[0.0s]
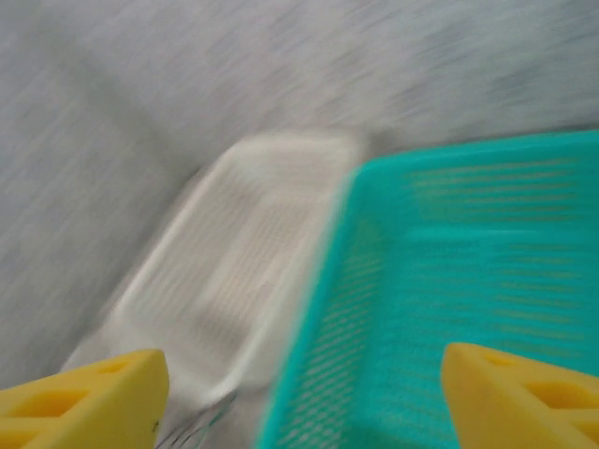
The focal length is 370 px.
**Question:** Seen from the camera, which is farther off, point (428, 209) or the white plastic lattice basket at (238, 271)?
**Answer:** the white plastic lattice basket at (238, 271)

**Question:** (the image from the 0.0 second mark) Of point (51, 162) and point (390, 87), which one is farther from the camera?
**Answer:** point (51, 162)

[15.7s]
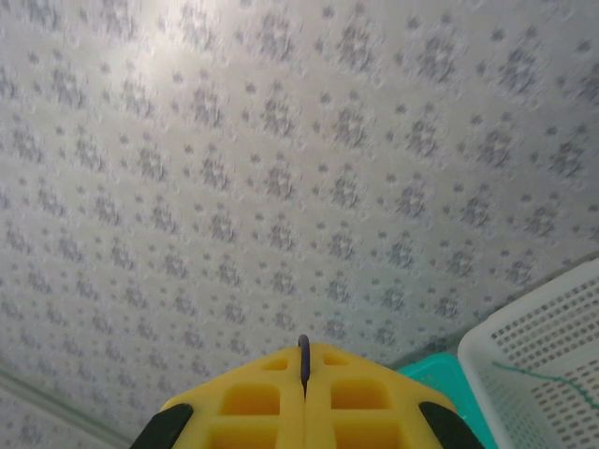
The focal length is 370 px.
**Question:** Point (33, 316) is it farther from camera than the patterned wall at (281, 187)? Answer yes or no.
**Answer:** yes

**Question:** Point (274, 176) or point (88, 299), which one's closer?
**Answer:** point (274, 176)

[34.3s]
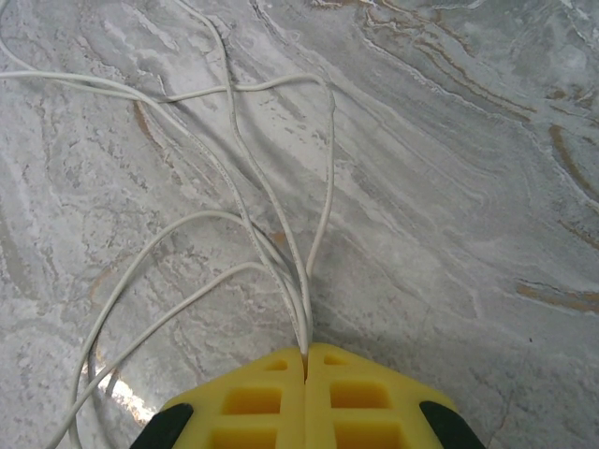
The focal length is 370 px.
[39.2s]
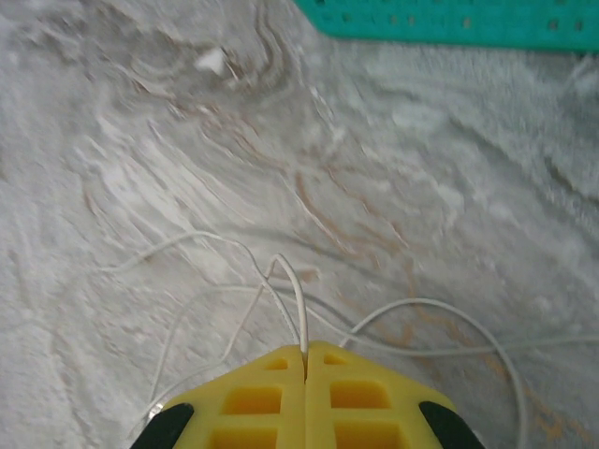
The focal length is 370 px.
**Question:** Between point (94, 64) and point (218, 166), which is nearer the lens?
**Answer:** point (218, 166)

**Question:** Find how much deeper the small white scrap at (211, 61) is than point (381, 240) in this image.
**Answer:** 2.8 inches

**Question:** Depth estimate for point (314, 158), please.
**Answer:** 6.9 inches

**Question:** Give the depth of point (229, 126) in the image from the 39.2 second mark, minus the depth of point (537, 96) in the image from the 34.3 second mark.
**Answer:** 3.6 inches

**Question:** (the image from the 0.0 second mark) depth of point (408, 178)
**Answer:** 16.1 inches

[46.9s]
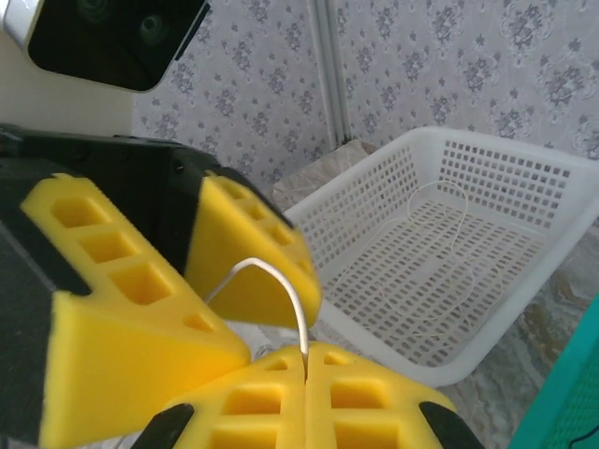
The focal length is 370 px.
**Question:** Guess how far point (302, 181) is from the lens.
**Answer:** 27.7 inches

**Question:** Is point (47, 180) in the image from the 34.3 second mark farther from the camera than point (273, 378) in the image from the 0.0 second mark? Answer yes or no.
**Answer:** no

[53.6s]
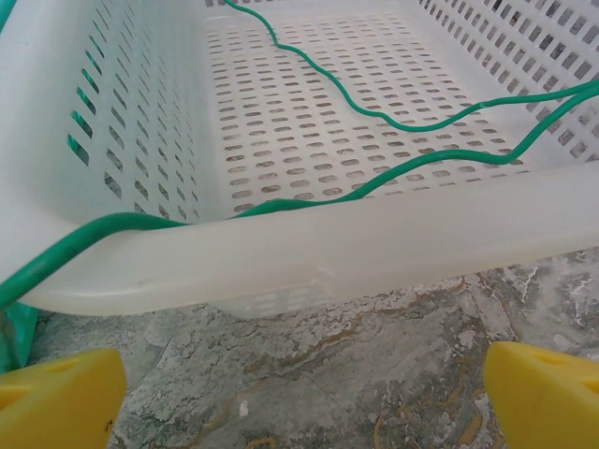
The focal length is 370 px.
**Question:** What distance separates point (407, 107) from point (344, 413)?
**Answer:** 7.5 inches

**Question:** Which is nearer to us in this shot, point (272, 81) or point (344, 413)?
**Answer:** point (344, 413)

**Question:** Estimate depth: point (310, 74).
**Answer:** 10.4 inches

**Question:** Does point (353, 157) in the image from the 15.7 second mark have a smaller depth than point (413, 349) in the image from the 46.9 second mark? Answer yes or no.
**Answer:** no

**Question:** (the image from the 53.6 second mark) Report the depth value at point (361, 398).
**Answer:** 5.5 inches

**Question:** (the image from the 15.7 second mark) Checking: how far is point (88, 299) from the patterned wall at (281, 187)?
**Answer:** 16.7 inches

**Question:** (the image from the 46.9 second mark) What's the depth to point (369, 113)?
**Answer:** 29.6 inches

